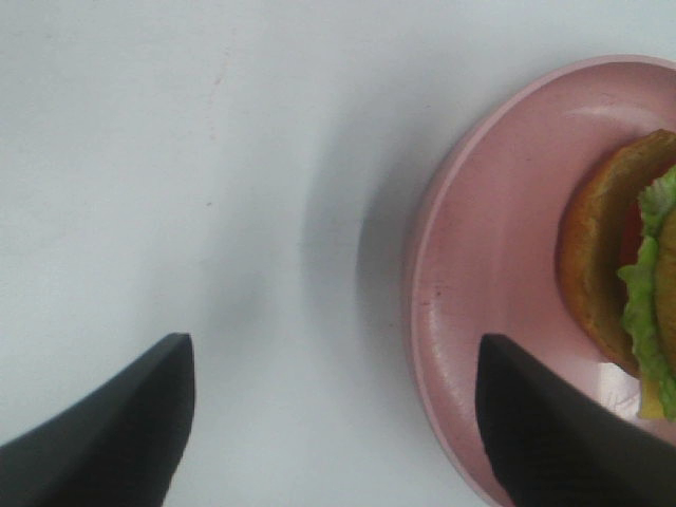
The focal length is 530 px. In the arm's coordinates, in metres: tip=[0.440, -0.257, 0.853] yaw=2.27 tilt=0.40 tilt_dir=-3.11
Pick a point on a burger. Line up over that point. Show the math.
Burger: pixel (623, 265)
Where the gripper would land: (272, 298)
Error right in the image ~ 0.136 m
Error up in the image ~ 0.015 m
Image right, in the arm's axes = (cos(yaw), sin(yaw)) = (cos(2.27), sin(2.27)) = (-0.644, 0.765)
Image up, in the arm's axes = (-sin(yaw), cos(yaw)) = (-0.765, -0.644)
Move = error right * image right + error up * image up = 0.136 * (-0.644, 0.765) + 0.015 * (-0.765, -0.644) = (-0.099, 0.094) m
New position = tip + move = (0.440, -0.257) + (-0.099, 0.094) = (0.341, -0.163) m
Distance to move = sqrt((-0.099)**2 + 0.094**2) = 0.137 m
Lined up before moving (within 0.02 m)? 0.137 >= 0.02, so no
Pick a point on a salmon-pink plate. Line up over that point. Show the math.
Salmon-pink plate: pixel (475, 275)
Where the gripper would land: (272, 298)
Error right in the image ~ 0.088 m
Error up in the image ~ 0.008 m
Image right, in the arm's axes = (cos(yaw), sin(yaw)) = (cos(2.27), sin(2.27)) = (-0.644, 0.765)
Image up, in the arm's axes = (-sin(yaw), cos(yaw)) = (-0.765, -0.644)
Move = error right * image right + error up * image up = 0.088 * (-0.644, 0.765) + 0.008 * (-0.765, -0.644) = (-0.063, 0.062) m
New position = tip + move = (0.440, -0.257) + (-0.063, 0.062) = (0.377, -0.195) m
Distance to move = sqrt((-0.063)**2 + 0.062**2) = 0.088 m
Lined up before moving (within 0.02 m)? 0.088 >= 0.02, so no
